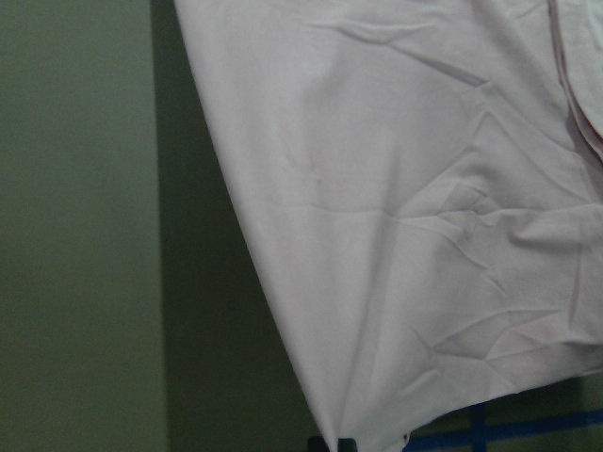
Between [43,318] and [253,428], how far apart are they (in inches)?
4.84

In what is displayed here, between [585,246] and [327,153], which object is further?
[585,246]

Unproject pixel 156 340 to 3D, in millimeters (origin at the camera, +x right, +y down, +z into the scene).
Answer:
(-77, 59, 232)

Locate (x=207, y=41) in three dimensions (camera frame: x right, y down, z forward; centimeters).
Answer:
(-5.3, -10.6, 24.8)

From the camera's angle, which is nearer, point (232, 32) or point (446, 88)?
point (232, 32)

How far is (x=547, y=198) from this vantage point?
0.981 feet

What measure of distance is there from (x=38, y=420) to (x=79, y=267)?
0.252 feet

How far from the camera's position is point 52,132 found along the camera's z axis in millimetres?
232

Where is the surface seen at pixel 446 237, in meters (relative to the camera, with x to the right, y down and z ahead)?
(0.088, 0.006, 0.269)

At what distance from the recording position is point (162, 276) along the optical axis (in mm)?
236

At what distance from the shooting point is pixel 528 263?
0.953 ft

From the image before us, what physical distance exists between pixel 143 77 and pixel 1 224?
0.107m

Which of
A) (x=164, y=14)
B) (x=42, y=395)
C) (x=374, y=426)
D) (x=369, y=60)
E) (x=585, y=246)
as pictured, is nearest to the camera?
(x=374, y=426)

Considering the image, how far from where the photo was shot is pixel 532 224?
293 millimetres

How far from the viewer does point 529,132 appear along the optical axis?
11.95 inches

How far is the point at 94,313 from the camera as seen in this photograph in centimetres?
22.6

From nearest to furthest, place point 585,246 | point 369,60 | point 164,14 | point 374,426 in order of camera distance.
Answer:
1. point 374,426
2. point 164,14
3. point 369,60
4. point 585,246

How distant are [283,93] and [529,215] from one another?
182 millimetres

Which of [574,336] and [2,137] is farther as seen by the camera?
[574,336]

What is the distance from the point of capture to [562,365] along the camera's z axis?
27.7cm

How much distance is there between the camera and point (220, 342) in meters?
0.239

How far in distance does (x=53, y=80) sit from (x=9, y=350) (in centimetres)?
14.2

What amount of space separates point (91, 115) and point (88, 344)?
121 millimetres
